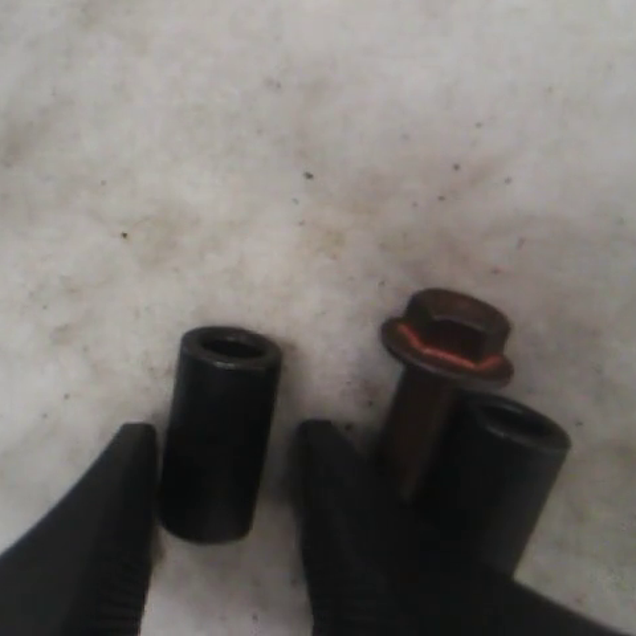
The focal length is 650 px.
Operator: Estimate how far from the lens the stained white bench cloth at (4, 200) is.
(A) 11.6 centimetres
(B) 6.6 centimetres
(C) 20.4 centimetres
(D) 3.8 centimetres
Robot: (A) 11.6 centimetres
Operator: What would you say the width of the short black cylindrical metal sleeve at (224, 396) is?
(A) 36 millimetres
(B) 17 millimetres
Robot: (B) 17 millimetres
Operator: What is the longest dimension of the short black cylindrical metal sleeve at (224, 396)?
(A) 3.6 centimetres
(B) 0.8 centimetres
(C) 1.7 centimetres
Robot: (A) 3.6 centimetres
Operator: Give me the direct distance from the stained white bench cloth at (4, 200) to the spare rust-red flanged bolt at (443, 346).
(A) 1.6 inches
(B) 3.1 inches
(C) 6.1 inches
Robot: (B) 3.1 inches
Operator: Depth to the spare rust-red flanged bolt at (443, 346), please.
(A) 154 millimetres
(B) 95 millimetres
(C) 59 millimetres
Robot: (B) 95 millimetres
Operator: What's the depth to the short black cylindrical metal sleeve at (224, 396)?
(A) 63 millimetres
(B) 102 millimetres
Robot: (B) 102 millimetres
